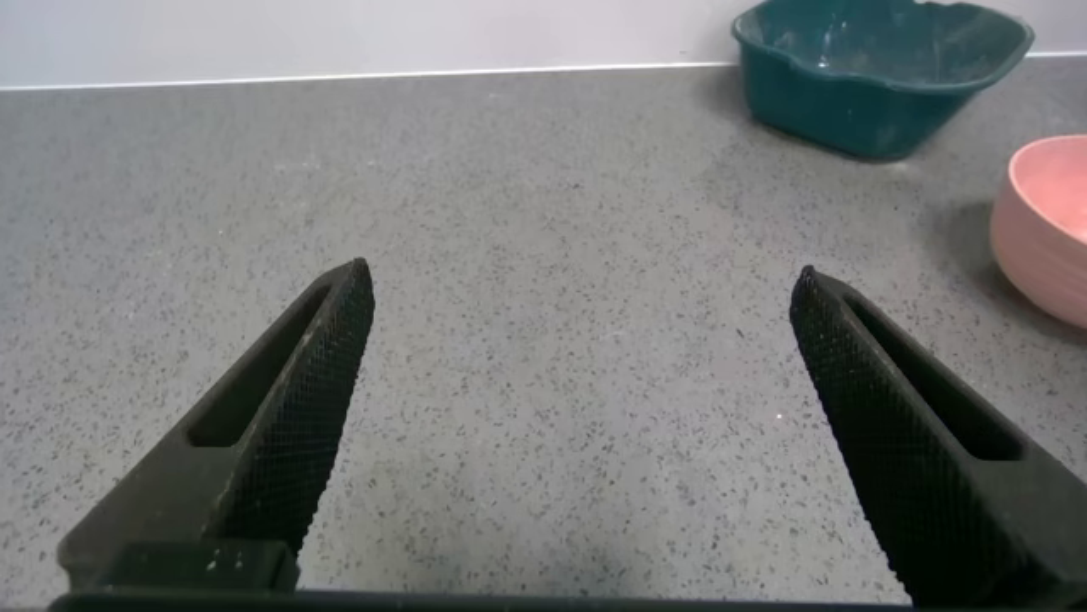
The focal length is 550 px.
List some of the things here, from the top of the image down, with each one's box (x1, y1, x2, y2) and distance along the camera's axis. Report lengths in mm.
dark green bowl: [732, 0, 1034, 160]; 412 mm
pink bowl: [990, 134, 1087, 328]; 308 mm

